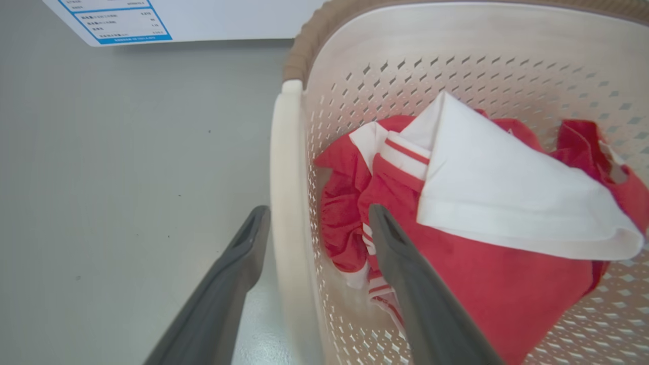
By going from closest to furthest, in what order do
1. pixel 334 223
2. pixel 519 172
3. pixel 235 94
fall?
pixel 519 172 → pixel 334 223 → pixel 235 94

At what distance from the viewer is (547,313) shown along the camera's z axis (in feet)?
0.44

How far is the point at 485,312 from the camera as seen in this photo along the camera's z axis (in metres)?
0.13

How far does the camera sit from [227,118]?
23.4 cm

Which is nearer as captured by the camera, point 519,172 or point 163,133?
point 519,172

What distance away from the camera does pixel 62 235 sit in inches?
8.05

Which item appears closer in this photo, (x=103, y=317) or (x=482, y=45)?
(x=482, y=45)

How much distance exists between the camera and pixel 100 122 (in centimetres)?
22.5

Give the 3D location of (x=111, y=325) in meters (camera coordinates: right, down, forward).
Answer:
(-0.174, 0.125, 0.193)

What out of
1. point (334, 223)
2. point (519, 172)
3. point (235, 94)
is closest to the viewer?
point (519, 172)

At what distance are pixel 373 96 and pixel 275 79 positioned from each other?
4.53 inches

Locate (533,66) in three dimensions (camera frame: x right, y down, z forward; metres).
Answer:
(0.156, -0.080, 0.177)

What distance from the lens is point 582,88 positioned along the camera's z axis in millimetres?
186

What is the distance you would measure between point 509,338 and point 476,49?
0.18m

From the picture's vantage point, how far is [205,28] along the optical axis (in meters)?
0.21

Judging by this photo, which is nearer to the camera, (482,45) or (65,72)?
(482,45)

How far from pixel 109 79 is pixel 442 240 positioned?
319mm

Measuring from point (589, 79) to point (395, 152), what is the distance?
0.17m

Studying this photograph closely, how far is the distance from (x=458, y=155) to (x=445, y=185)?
0.02 m

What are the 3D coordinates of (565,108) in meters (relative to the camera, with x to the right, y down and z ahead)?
(0.210, -0.057, 0.204)

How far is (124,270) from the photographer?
20.3 cm

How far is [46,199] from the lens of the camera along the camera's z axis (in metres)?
0.21
